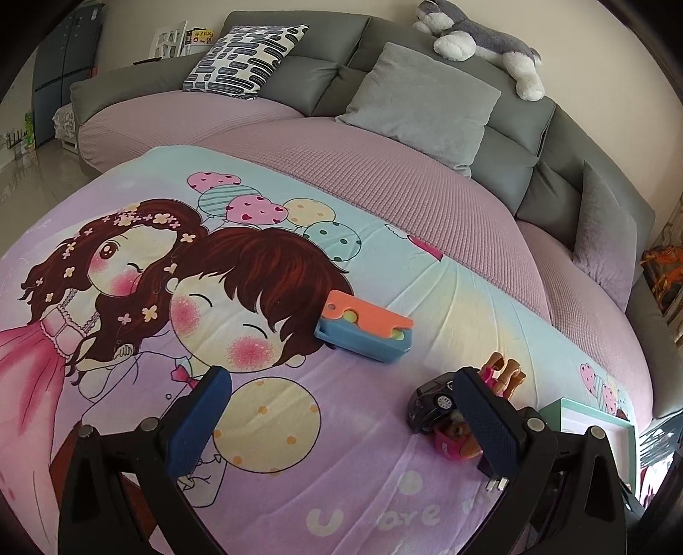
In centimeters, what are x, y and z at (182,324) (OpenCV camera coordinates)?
(-10.9, 2.1, 15.7)

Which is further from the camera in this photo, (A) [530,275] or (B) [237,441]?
(A) [530,275]

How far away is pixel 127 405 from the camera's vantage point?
111mm

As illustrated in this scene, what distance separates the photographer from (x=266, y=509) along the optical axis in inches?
4.07

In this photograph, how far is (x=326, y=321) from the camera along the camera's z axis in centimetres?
17.4

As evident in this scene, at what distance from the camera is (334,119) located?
0.65 meters

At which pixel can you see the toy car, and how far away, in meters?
[433, 401], 0.145 meters

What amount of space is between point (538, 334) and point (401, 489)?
26.7 centimetres

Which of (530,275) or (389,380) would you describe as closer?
(389,380)

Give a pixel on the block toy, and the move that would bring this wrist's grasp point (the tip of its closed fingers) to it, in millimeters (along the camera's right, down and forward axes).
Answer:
[363,331], offset (16, -9, 47)

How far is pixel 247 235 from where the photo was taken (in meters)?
0.22

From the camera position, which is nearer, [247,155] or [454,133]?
[247,155]

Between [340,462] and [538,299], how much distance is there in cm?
42.0

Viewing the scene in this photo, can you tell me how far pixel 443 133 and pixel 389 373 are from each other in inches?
26.14

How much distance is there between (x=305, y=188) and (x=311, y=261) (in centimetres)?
14.5

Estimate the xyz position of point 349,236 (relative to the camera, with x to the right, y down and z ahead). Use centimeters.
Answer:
(1.0, -6.0, 26.6)

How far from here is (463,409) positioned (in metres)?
0.09

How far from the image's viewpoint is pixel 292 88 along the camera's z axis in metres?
0.71

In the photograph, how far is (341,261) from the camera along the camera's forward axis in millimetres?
237
